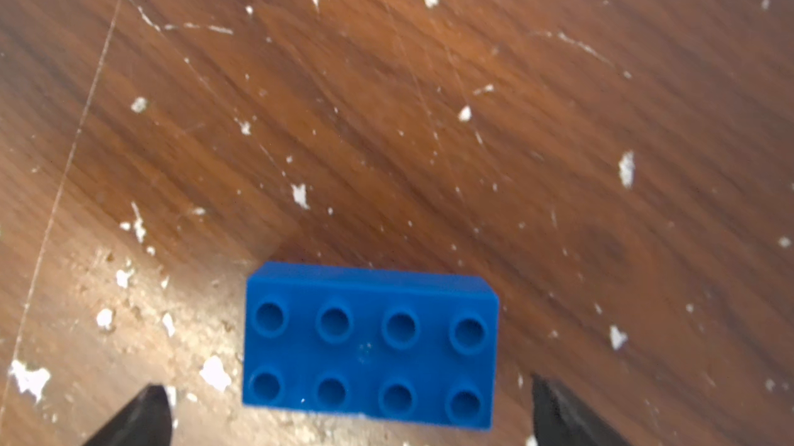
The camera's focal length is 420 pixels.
The blue oblong lego brick at <367, 345> sits ten centimetres from the camera.
